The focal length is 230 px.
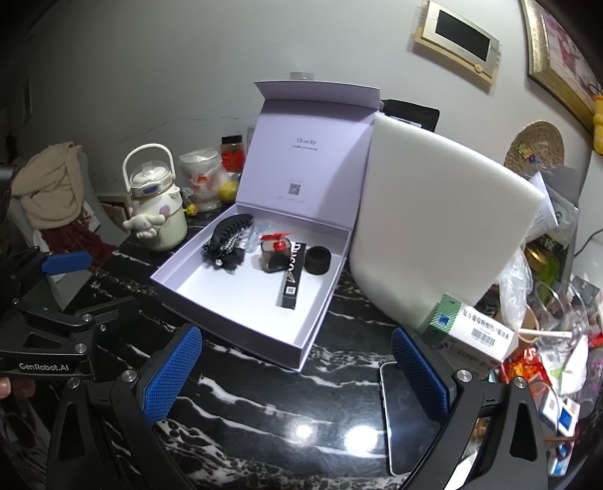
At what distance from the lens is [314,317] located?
30.3cm

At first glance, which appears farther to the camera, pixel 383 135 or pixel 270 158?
pixel 270 158

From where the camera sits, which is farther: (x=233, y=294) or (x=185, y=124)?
(x=185, y=124)

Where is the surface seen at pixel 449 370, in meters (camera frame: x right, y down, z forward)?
(0.058, 0.043, 0.067)

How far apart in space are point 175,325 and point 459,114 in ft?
2.428

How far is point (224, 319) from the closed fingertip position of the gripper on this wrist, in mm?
137

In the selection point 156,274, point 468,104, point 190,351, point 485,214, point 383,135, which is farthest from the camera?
point 468,104

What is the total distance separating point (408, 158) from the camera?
210mm

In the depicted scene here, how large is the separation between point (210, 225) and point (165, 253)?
0.117m

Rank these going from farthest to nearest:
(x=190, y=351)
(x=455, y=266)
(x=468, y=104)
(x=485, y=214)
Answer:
1. (x=468, y=104)
2. (x=455, y=266)
3. (x=485, y=214)
4. (x=190, y=351)

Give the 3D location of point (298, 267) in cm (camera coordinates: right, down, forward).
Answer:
(0.2, 1.5, 33.7)

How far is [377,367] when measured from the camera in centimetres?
25.0

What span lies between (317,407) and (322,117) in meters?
0.433

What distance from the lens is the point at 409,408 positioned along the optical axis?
0.200m

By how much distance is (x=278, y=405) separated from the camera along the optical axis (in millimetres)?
213

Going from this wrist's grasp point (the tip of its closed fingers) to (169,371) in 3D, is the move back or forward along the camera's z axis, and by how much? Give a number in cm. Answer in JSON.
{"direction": "back", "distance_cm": 5.5}

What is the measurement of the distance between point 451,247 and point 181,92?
2.532ft

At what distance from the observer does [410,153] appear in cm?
20.4

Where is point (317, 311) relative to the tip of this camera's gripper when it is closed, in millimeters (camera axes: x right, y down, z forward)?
(26, 38, 180)

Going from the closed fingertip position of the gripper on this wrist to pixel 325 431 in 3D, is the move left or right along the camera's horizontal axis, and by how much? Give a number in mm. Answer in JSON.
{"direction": "right", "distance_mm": 29}

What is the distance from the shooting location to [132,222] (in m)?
0.320

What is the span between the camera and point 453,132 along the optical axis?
0.428 meters

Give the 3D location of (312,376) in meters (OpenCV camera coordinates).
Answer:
(0.017, 0.137, 0.242)

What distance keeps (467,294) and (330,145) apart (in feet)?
1.004

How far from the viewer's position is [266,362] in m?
0.253

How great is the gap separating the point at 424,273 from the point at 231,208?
33.6 cm
